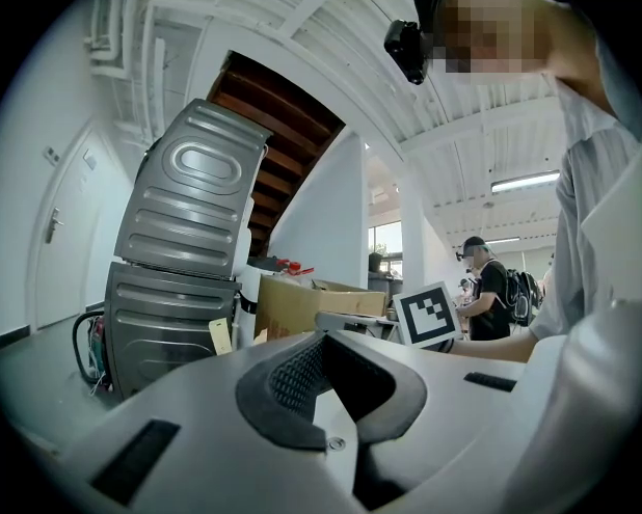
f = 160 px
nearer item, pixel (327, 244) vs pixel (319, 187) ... pixel (327, 244)
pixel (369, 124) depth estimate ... 1.21 meters
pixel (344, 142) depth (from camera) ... 1.55 meters
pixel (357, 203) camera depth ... 1.25 meters
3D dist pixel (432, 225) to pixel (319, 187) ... 3.08 meters
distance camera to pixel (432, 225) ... 3.24 meters
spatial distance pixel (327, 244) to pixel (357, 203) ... 0.46 meters
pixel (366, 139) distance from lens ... 1.40 meters
